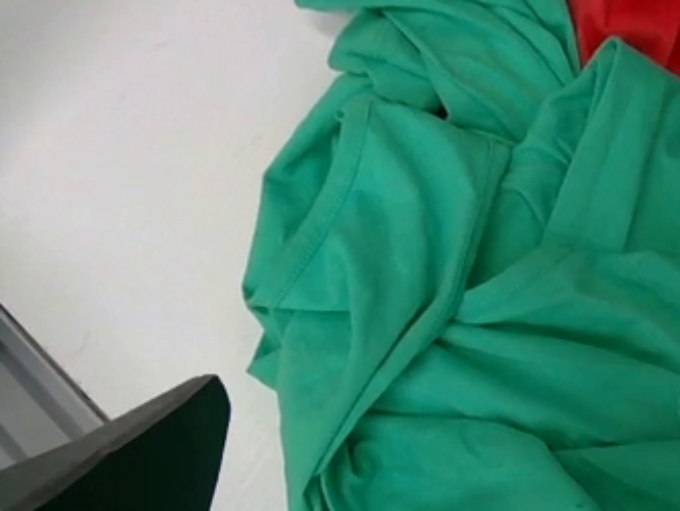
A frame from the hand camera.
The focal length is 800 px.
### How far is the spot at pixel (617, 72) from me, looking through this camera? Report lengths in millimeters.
300

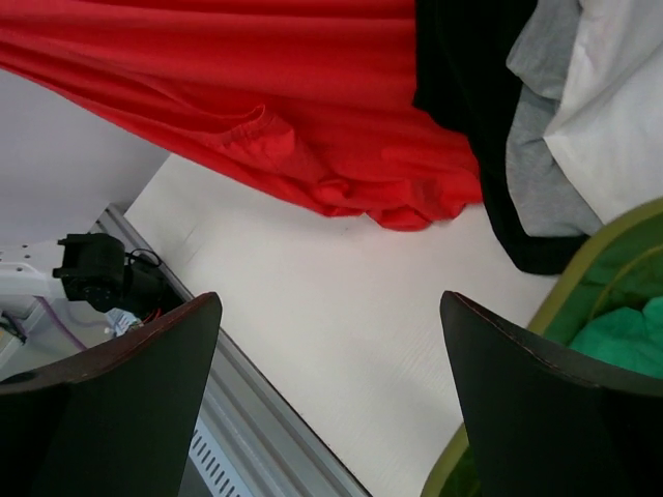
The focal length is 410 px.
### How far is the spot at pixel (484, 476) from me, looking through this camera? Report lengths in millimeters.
108

